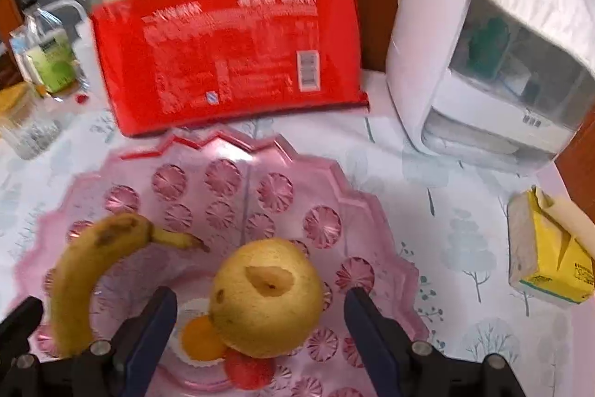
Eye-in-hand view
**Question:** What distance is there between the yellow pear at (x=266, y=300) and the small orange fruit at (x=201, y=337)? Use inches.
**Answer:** Roughly 2.4 inches in a straight line.

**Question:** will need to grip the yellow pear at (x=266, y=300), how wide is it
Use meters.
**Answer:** Approximately 0.066 meters.

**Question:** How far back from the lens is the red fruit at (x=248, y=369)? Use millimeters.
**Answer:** It's roughly 157 millimeters from the lens.

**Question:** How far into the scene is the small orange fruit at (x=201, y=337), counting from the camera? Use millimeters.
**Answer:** Roughly 168 millimeters.

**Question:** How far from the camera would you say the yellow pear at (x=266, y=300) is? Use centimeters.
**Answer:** It's roughly 14.2 centimeters from the lens.

